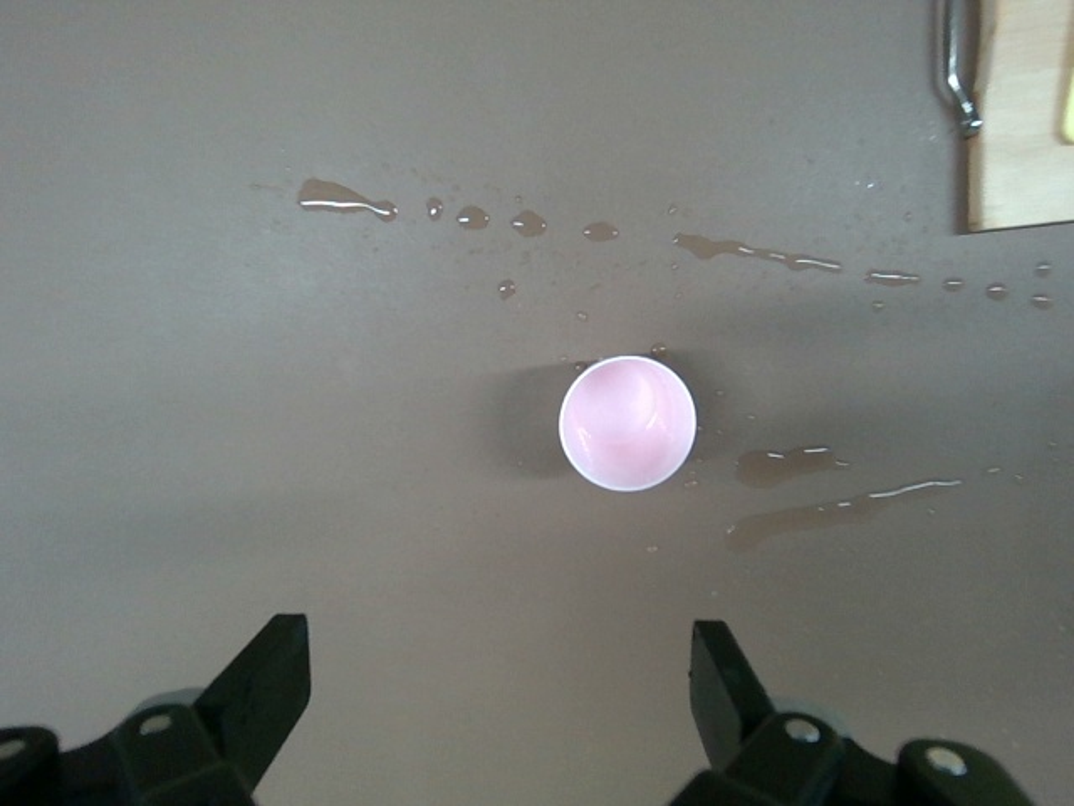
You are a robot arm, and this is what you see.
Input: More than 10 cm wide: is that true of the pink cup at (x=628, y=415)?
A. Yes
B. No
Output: B.
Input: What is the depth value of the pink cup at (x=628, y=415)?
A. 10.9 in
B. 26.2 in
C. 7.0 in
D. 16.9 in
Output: D.
